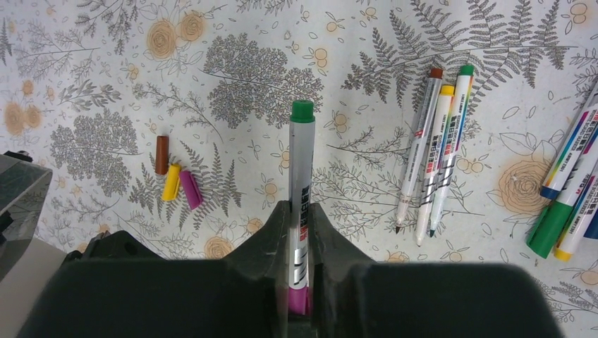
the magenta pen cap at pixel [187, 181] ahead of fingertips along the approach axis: 4.6 inches
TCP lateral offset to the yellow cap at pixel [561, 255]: right by 7.4 inches
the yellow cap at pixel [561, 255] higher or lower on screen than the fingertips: lower
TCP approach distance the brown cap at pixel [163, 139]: 6.2 inches
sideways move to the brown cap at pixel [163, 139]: left by 5.9 inches
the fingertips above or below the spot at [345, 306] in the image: above
